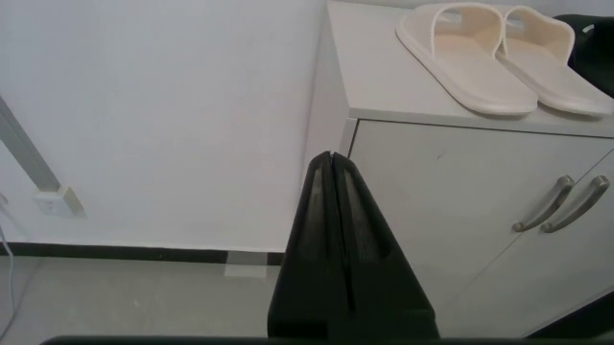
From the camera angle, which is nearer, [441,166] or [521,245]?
[441,166]

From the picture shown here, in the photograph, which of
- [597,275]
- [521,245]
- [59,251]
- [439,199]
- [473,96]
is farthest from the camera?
[59,251]

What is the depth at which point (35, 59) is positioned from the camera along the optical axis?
0.525 metres

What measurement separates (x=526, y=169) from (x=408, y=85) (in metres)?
0.157

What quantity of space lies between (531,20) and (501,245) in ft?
0.937

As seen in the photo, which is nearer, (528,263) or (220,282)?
(528,263)

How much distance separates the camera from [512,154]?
11.99 inches

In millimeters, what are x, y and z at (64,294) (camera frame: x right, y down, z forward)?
(-664, 326, 862)

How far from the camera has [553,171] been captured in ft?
1.066

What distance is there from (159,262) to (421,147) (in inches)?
35.85

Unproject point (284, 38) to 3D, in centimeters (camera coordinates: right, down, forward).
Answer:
(-3.2, -23.4, 52.1)

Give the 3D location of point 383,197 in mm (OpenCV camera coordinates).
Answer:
(87, 22, 339)

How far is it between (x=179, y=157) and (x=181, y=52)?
237 mm

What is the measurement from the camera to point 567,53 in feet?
1.108

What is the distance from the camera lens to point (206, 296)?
91.2 cm

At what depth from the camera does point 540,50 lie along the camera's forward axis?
1.165 ft

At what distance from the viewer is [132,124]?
61.6 centimetres

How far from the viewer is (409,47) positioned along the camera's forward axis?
345 millimetres

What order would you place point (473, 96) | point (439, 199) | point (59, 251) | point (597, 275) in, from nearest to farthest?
1. point (473, 96)
2. point (439, 199)
3. point (597, 275)
4. point (59, 251)

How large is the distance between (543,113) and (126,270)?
104.3 centimetres

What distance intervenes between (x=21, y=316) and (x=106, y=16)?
824mm

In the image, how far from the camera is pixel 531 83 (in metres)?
0.301

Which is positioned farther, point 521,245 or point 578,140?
point 521,245
